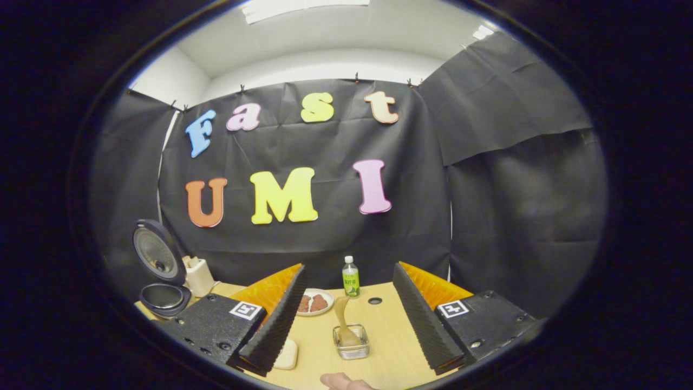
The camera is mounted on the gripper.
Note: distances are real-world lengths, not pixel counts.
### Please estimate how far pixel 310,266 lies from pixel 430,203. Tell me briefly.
70.6 cm

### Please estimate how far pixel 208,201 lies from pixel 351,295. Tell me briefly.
88.1 cm

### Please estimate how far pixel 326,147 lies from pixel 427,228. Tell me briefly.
70.8 cm

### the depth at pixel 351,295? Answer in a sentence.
It's roughly 56.1 cm from the lens.

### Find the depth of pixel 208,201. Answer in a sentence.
The depth is 73.7 cm.

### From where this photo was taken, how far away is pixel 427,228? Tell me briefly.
81.7 cm from the camera.

